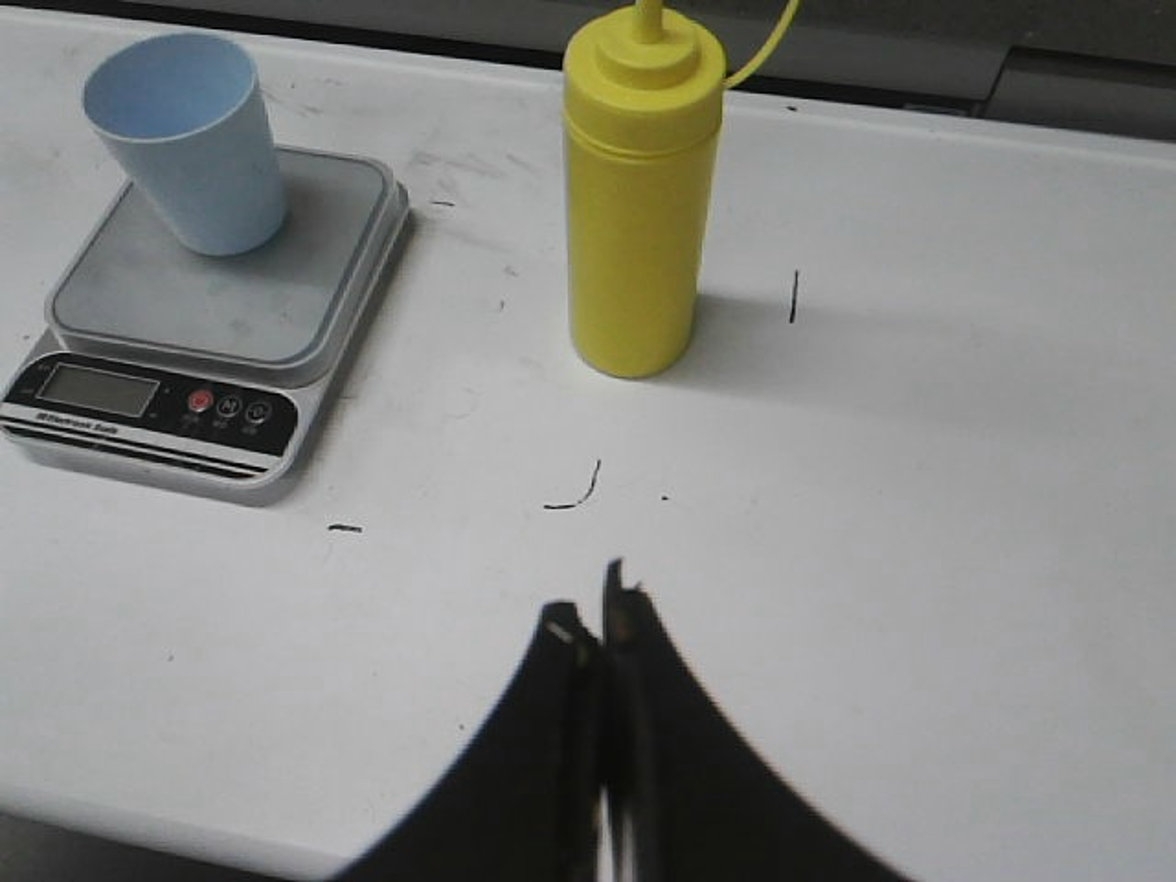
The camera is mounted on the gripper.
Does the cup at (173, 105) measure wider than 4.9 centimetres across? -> yes
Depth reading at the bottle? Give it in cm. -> 31.8 centimetres
